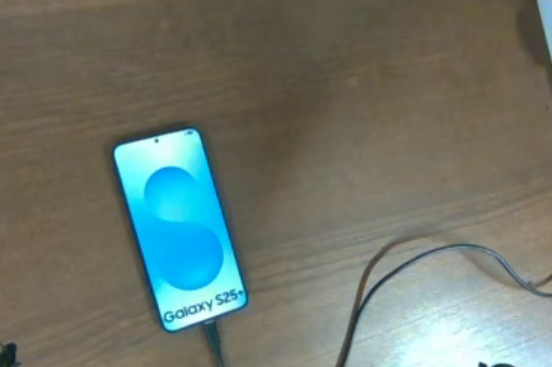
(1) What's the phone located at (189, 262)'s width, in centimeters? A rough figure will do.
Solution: 7
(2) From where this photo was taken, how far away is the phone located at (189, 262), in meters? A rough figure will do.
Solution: 0.40
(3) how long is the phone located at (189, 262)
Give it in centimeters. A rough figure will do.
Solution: 16
